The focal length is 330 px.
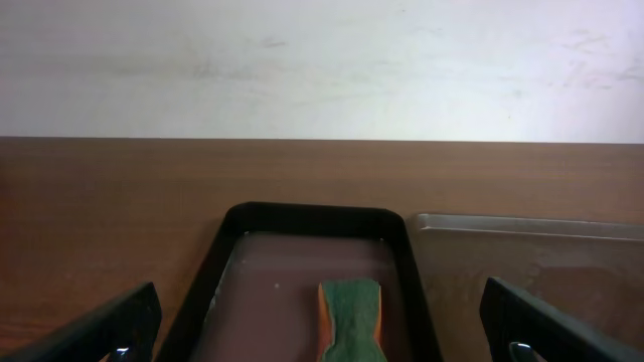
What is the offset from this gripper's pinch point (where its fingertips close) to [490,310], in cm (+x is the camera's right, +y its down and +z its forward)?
(4.8, 0.2, -0.4)

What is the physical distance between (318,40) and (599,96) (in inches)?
21.36

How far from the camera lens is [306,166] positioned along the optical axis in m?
0.529

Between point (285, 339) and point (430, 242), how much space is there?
0.649 ft

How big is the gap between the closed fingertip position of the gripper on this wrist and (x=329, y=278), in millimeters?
233

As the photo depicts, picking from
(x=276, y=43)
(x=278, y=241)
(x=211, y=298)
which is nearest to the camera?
(x=211, y=298)

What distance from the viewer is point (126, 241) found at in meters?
0.359

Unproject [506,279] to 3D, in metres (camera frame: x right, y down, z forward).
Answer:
(0.185, 0.098, 0.327)

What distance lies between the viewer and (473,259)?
35.1 cm

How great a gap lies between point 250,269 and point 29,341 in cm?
17.7

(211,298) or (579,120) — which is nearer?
(211,298)

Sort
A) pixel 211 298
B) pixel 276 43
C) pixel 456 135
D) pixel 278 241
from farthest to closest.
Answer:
pixel 456 135
pixel 276 43
pixel 278 241
pixel 211 298

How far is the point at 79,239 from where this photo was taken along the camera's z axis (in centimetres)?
35.8

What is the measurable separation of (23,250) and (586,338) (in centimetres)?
46.2

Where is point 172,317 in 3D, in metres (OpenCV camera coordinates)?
(-0.129, 0.116, 0.277)

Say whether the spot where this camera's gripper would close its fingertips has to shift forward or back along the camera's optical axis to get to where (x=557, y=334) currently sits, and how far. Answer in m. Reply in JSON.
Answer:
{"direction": "back", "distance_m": 0.030}

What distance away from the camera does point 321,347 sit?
0.242m

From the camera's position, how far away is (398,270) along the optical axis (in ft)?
1.062

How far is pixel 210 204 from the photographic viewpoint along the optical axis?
0.426m

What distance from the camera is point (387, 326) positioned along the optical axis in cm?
27.5

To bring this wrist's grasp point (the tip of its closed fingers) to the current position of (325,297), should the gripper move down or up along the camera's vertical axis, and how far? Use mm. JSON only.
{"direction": "down", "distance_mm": 61}

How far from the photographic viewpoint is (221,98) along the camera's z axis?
0.578 metres

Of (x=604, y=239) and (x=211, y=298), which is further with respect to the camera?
(x=604, y=239)

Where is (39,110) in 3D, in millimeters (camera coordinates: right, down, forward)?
(-502, -127, 572)

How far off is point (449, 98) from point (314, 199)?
339 millimetres

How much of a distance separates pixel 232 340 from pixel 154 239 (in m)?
0.167

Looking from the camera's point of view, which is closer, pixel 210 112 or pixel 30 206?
pixel 30 206
